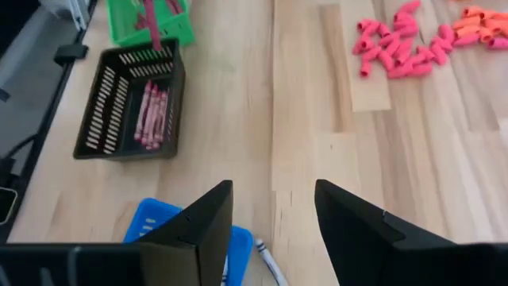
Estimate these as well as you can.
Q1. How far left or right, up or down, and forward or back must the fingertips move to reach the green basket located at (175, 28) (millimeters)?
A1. The arm brings its fingertips to the green basket located at (175, 28) by translating the gripper 115 mm left, 82 mm up and 289 mm forward.

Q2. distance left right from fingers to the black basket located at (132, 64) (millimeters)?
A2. The horizontal offset in the image from the tool tip to the black basket located at (132, 64) is 176 mm left.

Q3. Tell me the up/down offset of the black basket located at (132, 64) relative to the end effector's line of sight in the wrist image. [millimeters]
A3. According to the wrist camera, the black basket located at (132, 64) sits relative to the claw's center line at 35 mm up.

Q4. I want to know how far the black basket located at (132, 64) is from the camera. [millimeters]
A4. From the look of it, the black basket located at (132, 64) is 356 mm from the camera.

